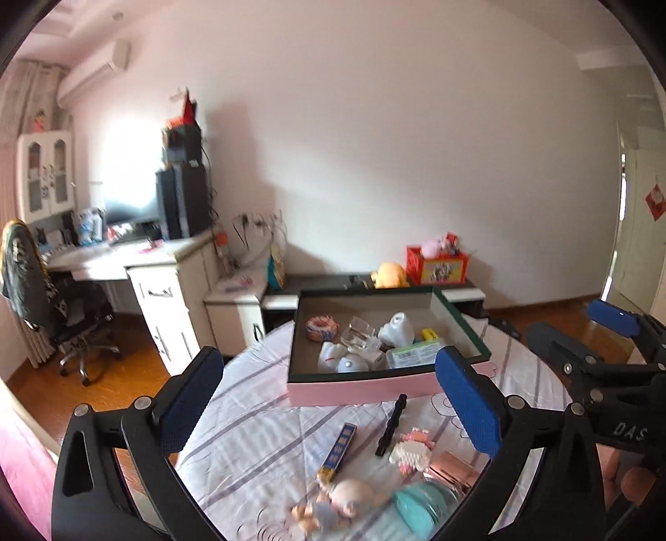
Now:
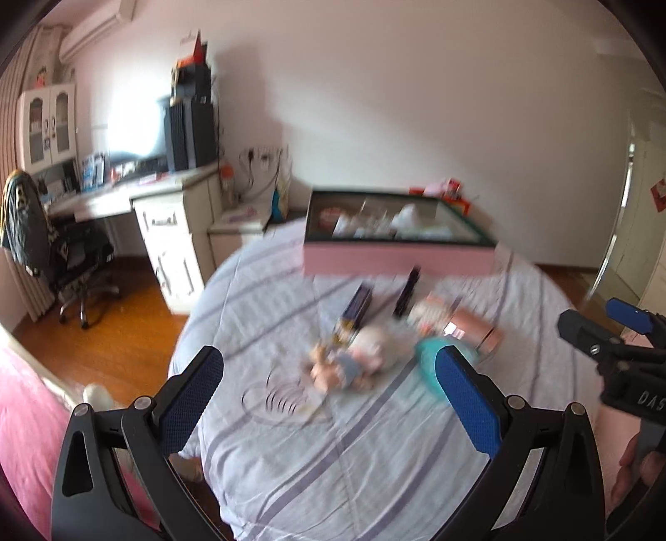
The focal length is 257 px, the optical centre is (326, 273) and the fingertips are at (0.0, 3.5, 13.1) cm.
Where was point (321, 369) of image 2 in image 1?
[302, 519]
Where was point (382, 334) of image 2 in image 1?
[357, 491]
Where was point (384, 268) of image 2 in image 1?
[370, 397]
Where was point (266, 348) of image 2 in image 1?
[255, 489]
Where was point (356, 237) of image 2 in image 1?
[340, 371]
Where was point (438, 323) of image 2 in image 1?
[417, 465]
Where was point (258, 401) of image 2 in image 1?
[251, 535]
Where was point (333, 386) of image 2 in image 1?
[313, 531]
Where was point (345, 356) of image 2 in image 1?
[324, 507]
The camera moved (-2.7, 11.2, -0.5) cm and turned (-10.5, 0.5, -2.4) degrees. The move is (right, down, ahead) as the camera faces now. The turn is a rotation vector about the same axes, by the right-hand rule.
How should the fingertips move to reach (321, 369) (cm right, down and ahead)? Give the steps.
Match in image 1: (302, 519)
Lens distortion: too large to triangulate
Depth by eye: about 18.9 cm
Right of the camera: about -0.4 cm
Down from the camera: about 7.4 cm
From the fingertips = (right, down, depth) - fingertips = (-0.4, 7.4, 18.9) - (0.0, 3.5, 13.1) = (-0.4, 3.9, 5.8) cm
Between the fingers? no
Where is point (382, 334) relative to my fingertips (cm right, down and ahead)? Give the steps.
Match in image 1: (357, 491)
Lens distortion: too large to triangulate
Depth by eye: about 20.6 cm
Right of the camera: about 4.6 cm
Down from the camera: about 5.1 cm
From the fingertips = (right, down, depth) - fingertips = (4.6, 5.1, 20.6) - (0.0, 3.5, 13.1) = (4.6, 1.6, 7.5) cm
Between the fingers? no
